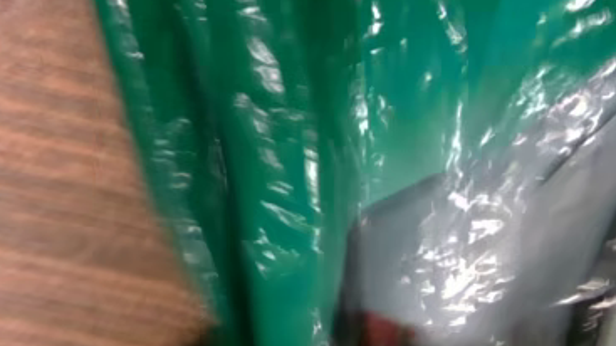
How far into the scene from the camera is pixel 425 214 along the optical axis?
0.316ft

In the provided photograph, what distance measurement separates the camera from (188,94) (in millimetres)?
88

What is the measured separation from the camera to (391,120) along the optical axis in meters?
0.09

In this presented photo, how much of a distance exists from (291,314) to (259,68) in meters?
0.04

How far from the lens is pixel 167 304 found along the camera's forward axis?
3.82 inches

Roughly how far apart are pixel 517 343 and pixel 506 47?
0.172 ft

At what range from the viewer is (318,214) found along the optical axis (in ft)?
0.30

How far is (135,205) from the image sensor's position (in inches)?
3.65

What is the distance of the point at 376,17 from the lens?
89mm

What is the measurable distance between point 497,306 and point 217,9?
7.0cm

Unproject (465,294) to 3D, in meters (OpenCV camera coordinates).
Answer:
(0.028, 0.022, 0.098)

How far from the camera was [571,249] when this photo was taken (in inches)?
3.90

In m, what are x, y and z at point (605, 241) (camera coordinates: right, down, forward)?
(0.054, 0.012, 0.099)

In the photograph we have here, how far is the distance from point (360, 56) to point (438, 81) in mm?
14

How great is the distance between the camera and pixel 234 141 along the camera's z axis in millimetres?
90

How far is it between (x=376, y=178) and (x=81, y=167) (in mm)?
50

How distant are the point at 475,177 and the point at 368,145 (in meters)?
0.02

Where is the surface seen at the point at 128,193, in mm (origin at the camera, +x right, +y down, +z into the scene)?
(-30, 3, 92)
